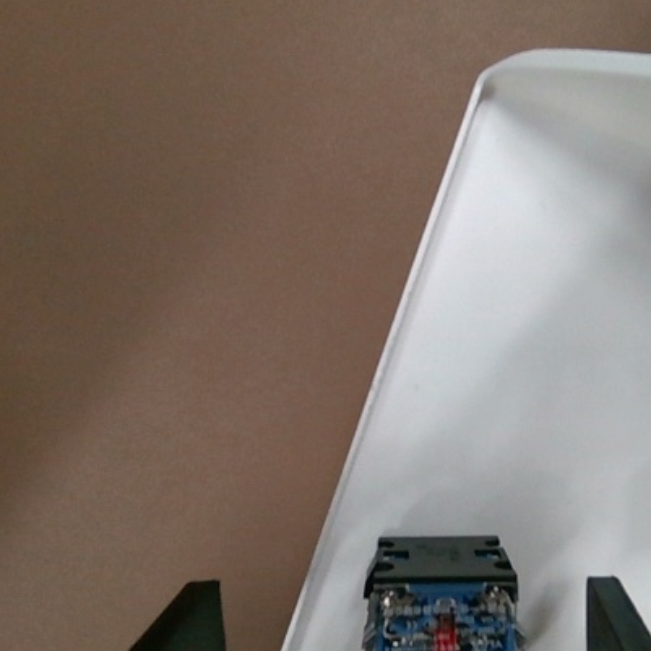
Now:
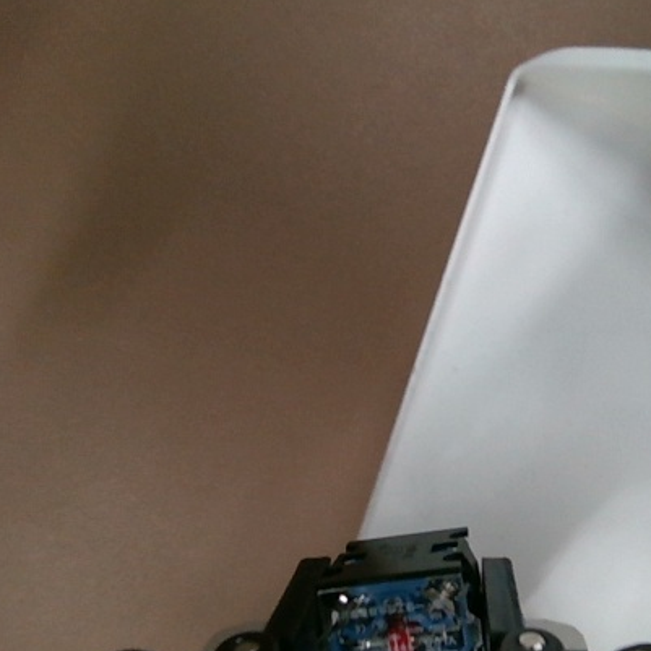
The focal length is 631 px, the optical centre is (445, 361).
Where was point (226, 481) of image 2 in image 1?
[173, 500]
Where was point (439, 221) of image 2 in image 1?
[400, 230]
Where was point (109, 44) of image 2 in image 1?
[55, 39]
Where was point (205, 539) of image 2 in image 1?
[149, 562]
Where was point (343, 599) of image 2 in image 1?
moved
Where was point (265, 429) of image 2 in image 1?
[215, 445]
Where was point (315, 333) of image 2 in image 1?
[269, 345]
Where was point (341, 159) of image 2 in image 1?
[298, 165]
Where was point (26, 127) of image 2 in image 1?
out of view
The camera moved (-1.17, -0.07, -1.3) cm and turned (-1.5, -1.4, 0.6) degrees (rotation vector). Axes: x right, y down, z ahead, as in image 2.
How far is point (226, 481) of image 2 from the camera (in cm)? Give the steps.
Same point in image 1: (173, 500)
Lens distortion: small
Without the rotation = (173, 500) rotated by (1.5, 1.4, -0.6) degrees = (194, 484)
Disparity in x = 194 - 226 = -32 px
Pixels from centre = 194 - 445 = -251 px
Depth = (focal length × move right - pixels from centre × move ahead) / disparity = (631 × (-1.17) - (-251) × (-1.3)) / (-32) = (-738.27 - 326.3) / (-32) = -1064.57 / (-32) = 33.3 cm
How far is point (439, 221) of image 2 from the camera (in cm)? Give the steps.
Same point in image 1: (400, 230)
Lens distortion: small
Without the rotation = (400, 230) rotated by (1.5, 1.4, -0.6) degrees = (414, 213)
Disparity in x = 414 - 439 = -25 px
Pixels from centre = 414 - 445 = -31 px
Depth = (focal length × move right - pixels from centre × move ahead) / disparity = (631 × (-1.17) - (-31) × (-1.3)) / (-25) = (-738.27 - 40.3) / (-25) = -778.57 / (-25) = 31.1 cm
